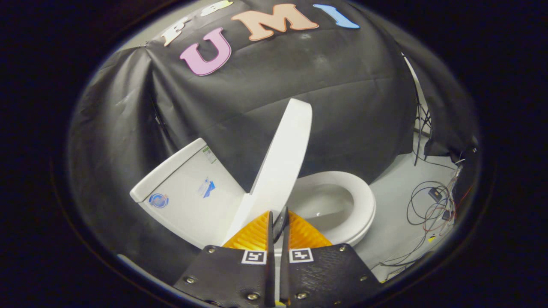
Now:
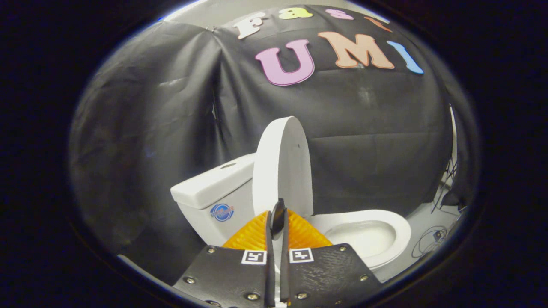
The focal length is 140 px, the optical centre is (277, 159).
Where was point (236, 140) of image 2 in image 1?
[181, 137]
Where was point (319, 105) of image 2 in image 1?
[242, 81]
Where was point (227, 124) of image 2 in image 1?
[169, 124]
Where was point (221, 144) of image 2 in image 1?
[171, 147]
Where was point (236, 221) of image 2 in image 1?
[173, 207]
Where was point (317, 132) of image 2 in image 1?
[248, 105]
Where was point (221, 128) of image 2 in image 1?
[167, 131]
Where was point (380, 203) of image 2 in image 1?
[341, 162]
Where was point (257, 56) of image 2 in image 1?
[181, 56]
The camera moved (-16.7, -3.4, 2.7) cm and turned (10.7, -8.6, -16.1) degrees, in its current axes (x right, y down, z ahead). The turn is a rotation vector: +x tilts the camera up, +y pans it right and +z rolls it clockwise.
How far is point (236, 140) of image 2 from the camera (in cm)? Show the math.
Match in image 1: (181, 137)
Lens distortion: too large to triangulate
Estimated depth: about 66.7 cm
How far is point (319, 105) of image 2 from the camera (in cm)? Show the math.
Match in image 1: (242, 81)
Lens distortion: too large to triangulate
Estimated depth: about 60.7 cm
